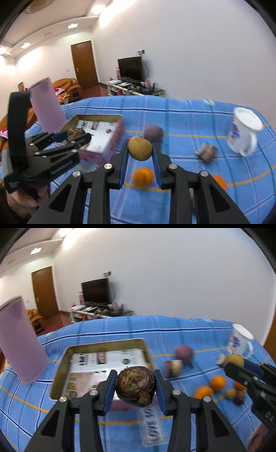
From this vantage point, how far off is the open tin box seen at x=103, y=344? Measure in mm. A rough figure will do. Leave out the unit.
250

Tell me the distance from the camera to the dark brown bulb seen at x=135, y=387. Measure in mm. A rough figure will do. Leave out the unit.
95

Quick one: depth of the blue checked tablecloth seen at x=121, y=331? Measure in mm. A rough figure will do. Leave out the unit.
302

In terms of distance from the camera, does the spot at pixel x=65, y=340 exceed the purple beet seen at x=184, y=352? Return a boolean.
True

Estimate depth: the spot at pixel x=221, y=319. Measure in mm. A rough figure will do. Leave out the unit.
892

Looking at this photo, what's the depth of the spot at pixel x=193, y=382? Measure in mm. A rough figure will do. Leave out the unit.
200

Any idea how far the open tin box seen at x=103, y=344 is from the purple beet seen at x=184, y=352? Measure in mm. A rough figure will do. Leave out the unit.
193

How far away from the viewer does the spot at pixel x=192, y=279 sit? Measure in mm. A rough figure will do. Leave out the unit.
874

